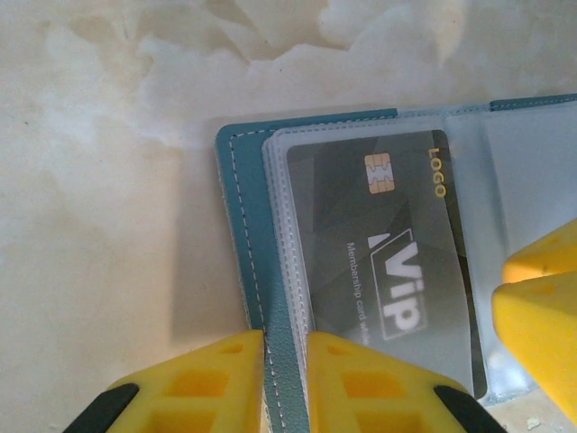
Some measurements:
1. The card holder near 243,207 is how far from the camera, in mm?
Somewhere near 93 millimetres.
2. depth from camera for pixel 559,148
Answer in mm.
That's 132 millimetres.
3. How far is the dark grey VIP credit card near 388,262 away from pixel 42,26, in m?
Just about 0.109 metres.
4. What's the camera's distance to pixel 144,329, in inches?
Depth: 3.5 inches.
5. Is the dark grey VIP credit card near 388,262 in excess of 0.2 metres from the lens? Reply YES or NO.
NO.
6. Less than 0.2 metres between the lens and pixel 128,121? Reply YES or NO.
YES.
